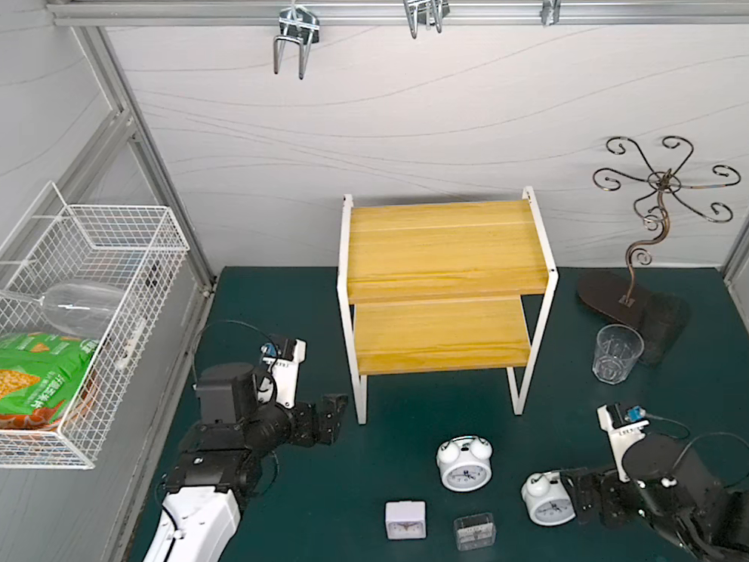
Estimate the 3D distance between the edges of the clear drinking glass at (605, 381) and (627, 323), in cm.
11.7
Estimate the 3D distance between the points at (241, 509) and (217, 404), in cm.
11.5
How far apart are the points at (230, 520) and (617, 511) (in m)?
0.431
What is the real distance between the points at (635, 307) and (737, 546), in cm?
70.7
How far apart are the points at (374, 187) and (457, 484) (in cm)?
59.7
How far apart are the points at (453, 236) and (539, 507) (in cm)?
42.6
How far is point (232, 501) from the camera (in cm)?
55.1
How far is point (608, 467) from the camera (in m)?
0.670
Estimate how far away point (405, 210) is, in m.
0.865
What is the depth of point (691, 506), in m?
0.531
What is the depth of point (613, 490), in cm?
64.8
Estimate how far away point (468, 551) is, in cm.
84.7
